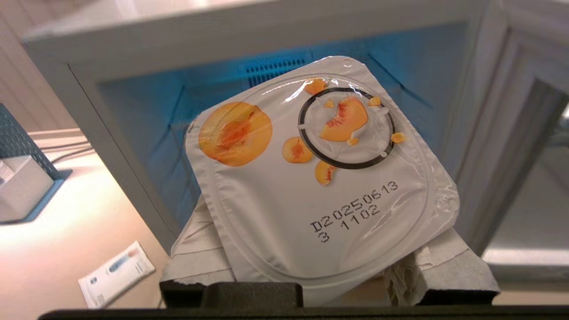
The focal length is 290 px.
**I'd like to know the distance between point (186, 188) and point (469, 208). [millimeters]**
328 millimeters

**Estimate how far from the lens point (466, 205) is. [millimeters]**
287 millimeters

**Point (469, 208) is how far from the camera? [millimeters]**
283 millimeters

